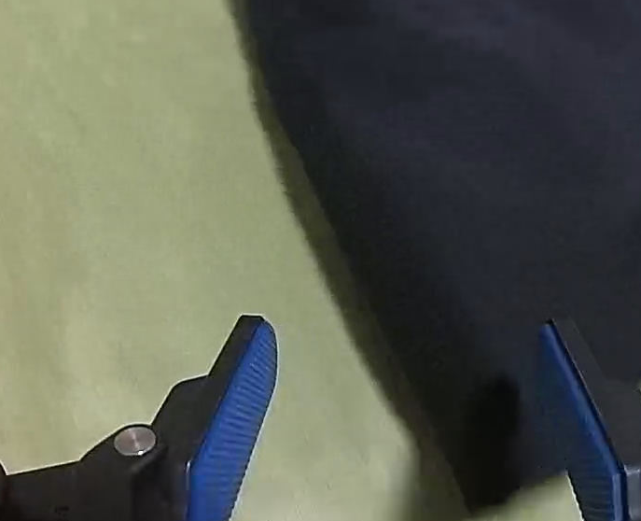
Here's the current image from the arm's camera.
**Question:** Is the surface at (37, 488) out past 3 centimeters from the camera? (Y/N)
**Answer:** Y.

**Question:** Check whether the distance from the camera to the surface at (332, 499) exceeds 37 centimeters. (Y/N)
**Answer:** N.

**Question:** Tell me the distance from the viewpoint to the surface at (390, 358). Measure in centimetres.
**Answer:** Somewhere near 18.8 centimeters.

